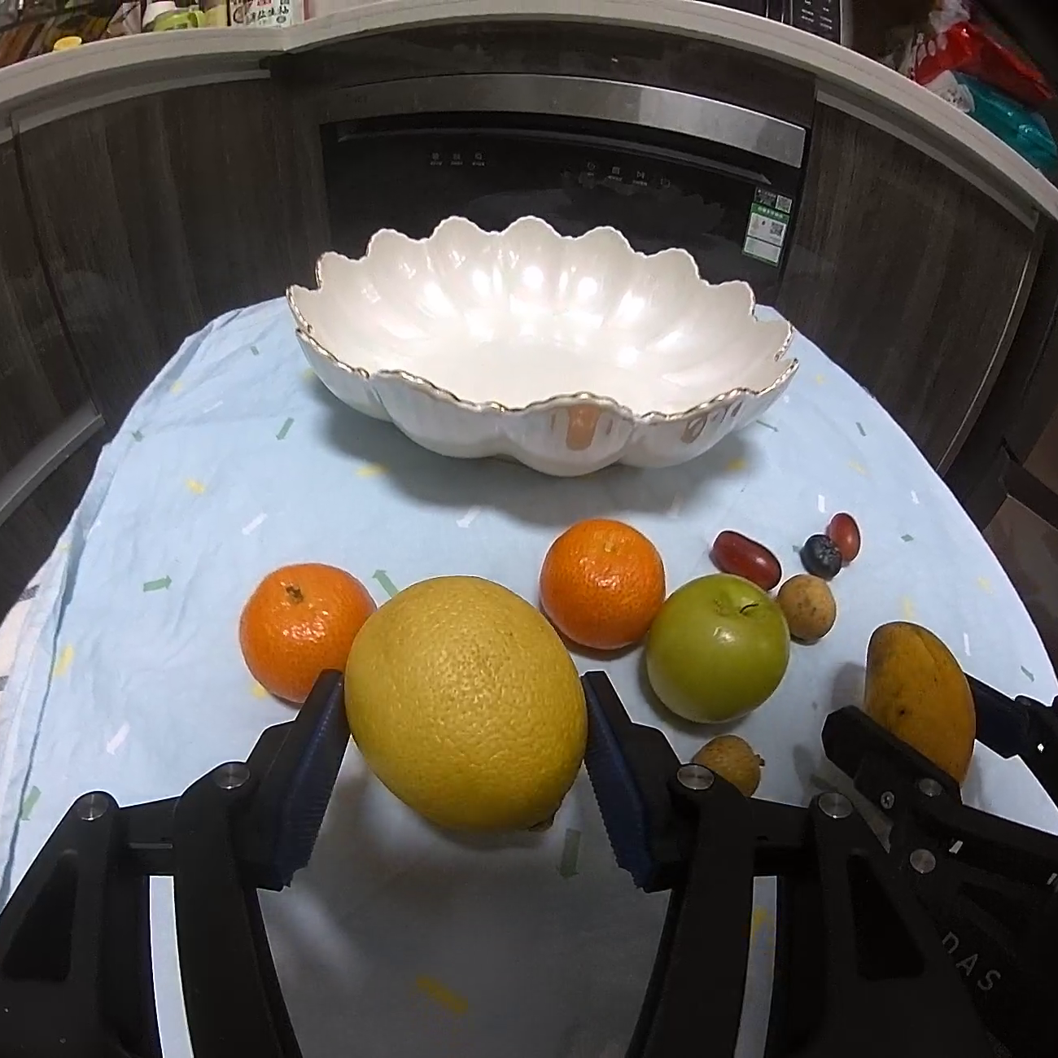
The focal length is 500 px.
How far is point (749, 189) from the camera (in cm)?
35.4
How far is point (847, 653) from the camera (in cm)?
16.3
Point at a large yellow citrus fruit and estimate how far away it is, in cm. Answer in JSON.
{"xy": [465, 703], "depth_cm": 8.9}
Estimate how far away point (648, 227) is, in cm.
44.4
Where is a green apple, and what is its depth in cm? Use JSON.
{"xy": [719, 637], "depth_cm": 12.8}
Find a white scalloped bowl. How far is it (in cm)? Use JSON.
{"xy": [551, 351], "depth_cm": 31.0}
